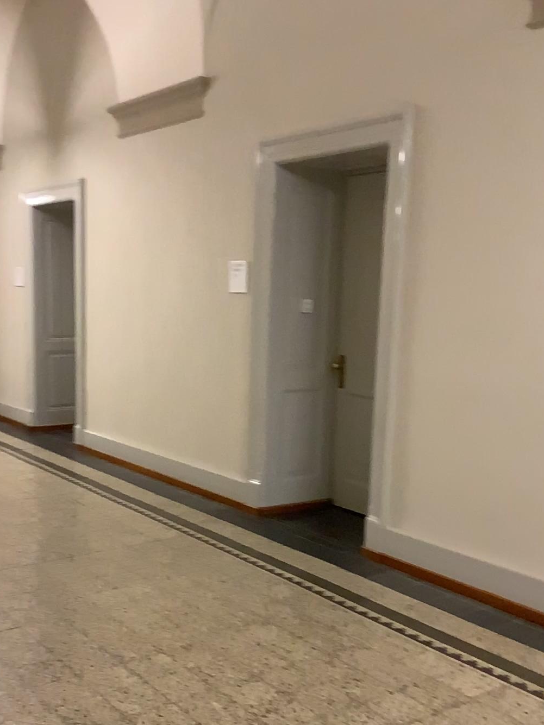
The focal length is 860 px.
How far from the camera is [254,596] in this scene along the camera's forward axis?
4.32 m

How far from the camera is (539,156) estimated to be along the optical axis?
13.7 ft

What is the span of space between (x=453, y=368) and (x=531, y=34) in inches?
64.3

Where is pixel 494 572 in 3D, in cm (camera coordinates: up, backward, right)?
(-106, -435, 112)

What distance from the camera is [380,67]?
4925 mm

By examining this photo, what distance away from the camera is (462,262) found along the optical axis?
179 inches

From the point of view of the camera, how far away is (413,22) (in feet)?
15.7

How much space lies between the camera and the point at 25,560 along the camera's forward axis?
477 centimetres

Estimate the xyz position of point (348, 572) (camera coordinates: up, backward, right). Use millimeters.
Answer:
(-1165, -4759, 420)

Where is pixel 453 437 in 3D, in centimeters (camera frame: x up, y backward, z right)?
(-40, -460, 96)

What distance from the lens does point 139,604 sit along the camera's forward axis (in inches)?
163

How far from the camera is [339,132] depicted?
5059 mm

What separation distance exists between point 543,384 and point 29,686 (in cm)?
266

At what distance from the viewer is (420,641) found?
3852 mm

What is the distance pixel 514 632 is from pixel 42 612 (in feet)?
7.26
